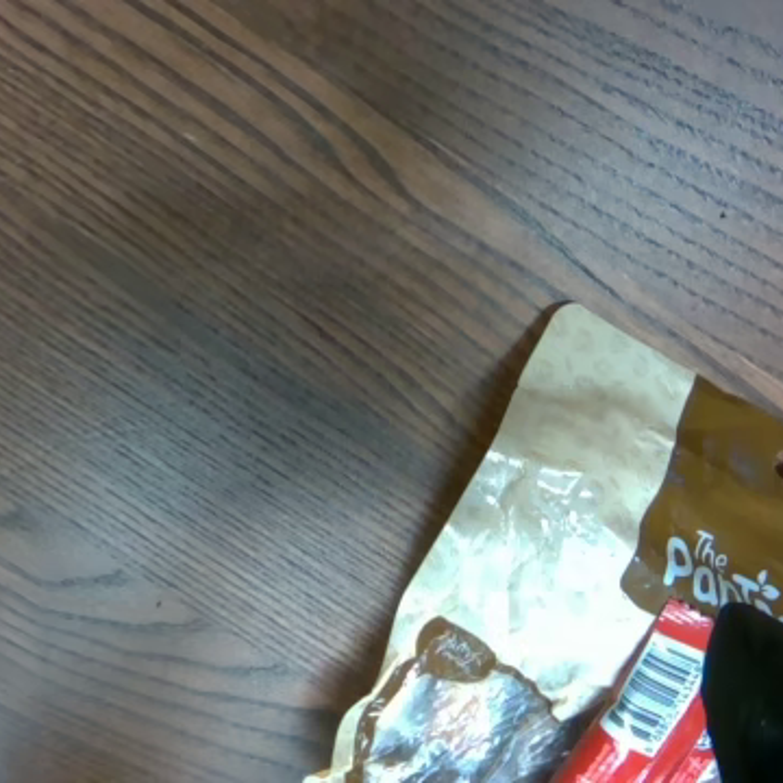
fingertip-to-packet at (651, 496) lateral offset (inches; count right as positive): 3.5
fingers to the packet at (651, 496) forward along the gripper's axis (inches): 3.4
